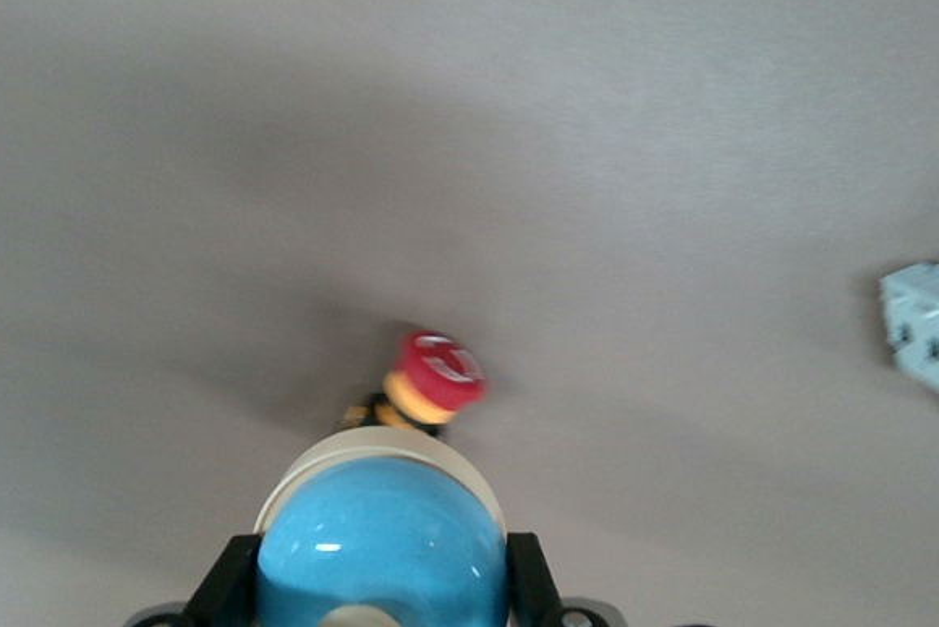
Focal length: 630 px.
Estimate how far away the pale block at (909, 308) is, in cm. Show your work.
Actual size ≈ 4.4 cm
Opposite edges: (909, 266), (909, 376)
Size in pixels = 376 − 266 = 110 px
Depth = focal length × actual size ÷ size in pixels = 630 × 4.4 ÷ 110 = 25.2 cm
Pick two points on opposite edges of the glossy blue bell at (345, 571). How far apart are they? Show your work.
Actual size ≈ 5.4 cm
Opposite edges: (258, 571), (507, 571)
Size in pixels = 507 − 258 = 249 px
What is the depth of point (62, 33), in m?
0.24
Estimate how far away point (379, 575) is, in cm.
12.4
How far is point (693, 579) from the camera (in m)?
0.30
